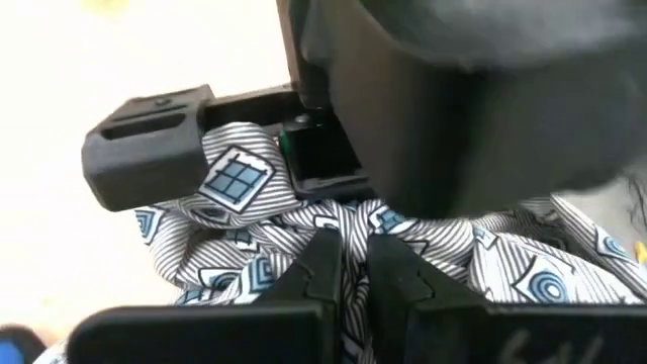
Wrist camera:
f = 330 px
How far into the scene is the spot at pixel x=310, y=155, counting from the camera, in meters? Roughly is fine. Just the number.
0.10
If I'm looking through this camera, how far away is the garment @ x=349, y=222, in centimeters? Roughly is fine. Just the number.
10
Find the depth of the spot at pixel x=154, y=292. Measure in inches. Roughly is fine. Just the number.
12
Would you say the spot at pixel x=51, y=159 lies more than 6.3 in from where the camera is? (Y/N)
Y
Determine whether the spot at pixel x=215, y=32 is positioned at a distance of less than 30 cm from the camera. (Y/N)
N
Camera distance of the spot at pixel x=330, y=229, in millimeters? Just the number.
98
